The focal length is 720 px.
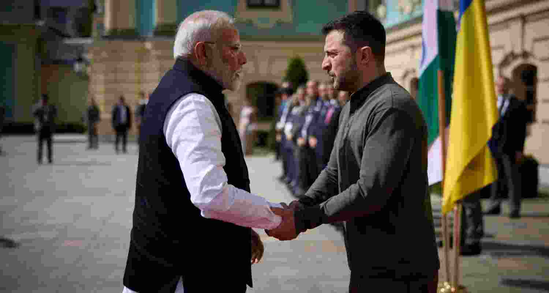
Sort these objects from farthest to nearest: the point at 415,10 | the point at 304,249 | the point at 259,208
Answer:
1. the point at 415,10
2. the point at 304,249
3. the point at 259,208

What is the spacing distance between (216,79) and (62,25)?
53630 mm

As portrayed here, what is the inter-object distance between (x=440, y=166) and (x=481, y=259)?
5.83 ft

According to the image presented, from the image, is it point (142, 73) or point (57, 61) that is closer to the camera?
point (142, 73)

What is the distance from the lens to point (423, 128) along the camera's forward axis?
3016 millimetres

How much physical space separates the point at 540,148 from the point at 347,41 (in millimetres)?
11775

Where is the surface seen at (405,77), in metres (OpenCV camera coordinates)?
(3.73, -1.97, 20.47)

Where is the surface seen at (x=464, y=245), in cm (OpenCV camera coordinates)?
(196, 102, 743)

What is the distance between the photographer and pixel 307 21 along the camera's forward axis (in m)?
30.7

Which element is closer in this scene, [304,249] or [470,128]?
[470,128]

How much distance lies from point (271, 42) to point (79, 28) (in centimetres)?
3017

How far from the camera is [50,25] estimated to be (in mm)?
49188

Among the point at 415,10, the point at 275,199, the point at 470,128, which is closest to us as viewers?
the point at 470,128

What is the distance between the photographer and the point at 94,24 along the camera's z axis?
112 ft

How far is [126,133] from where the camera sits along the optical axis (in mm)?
25109

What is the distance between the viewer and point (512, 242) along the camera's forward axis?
26.6 feet

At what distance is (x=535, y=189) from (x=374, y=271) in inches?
396

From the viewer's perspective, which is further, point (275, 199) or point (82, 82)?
point (82, 82)

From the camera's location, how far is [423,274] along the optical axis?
3.03m

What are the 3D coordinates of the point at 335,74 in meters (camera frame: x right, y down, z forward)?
(0.27, -0.32, 3.18)

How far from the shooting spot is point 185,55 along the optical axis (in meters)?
3.02

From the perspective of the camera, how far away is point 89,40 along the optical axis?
53250mm

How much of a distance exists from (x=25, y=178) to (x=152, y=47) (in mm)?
14631
